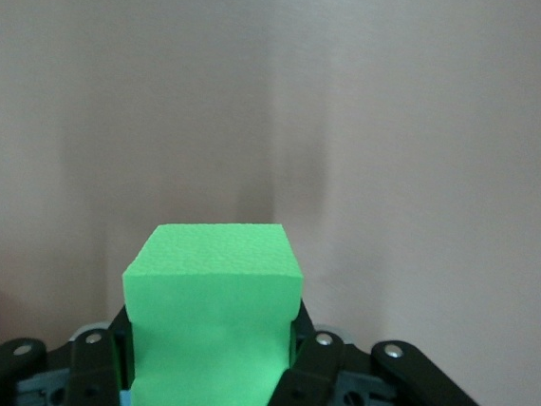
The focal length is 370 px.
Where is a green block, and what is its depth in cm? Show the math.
Location: (213, 291)
Edges: (128, 315), (296, 315)
Apparent size = 296 - 128 = 168 px
Actual size ≈ 5.8 cm
Depth = focal length * actual size / apparent size = 370 * 5.8 / 168 = 12.8 cm
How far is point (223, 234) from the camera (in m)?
0.157
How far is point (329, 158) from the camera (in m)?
0.199
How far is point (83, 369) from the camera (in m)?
0.094
